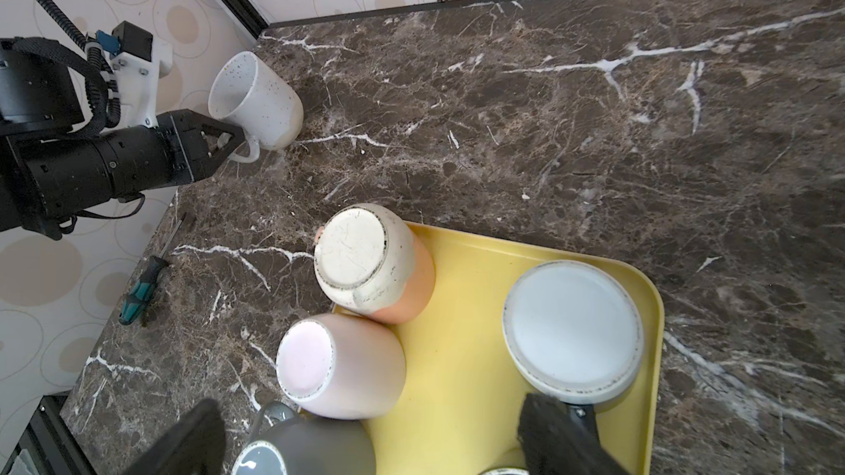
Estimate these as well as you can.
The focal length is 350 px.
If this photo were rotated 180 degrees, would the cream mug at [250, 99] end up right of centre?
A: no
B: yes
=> B
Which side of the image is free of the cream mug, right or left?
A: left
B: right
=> B
